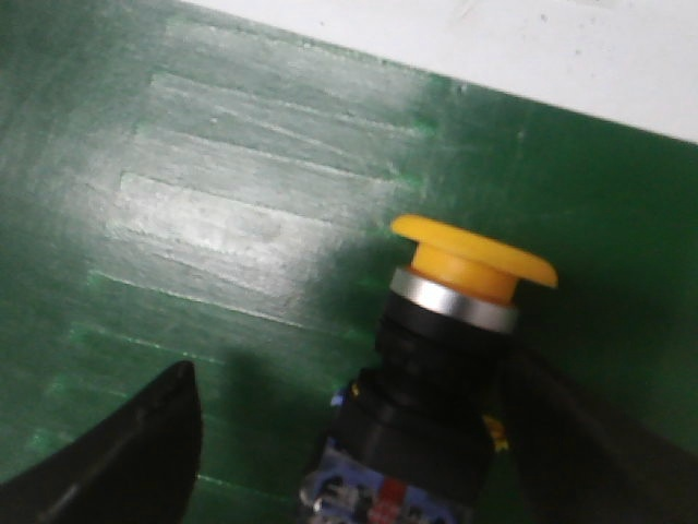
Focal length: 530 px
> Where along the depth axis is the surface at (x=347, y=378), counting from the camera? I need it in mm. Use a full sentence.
From where the picture was taken, the surface at (x=347, y=378) is about 135 mm away.
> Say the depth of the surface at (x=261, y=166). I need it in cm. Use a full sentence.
The camera sees the surface at (x=261, y=166) at a depth of 13.8 cm.
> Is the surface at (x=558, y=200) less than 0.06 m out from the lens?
No.
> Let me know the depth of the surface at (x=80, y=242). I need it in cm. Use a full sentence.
Looking through the camera, the surface at (x=80, y=242) is about 13.9 cm away.
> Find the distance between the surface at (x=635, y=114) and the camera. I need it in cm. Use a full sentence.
The range from the camera to the surface at (x=635, y=114) is 13.5 cm.
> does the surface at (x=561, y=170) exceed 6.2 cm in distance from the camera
Yes.
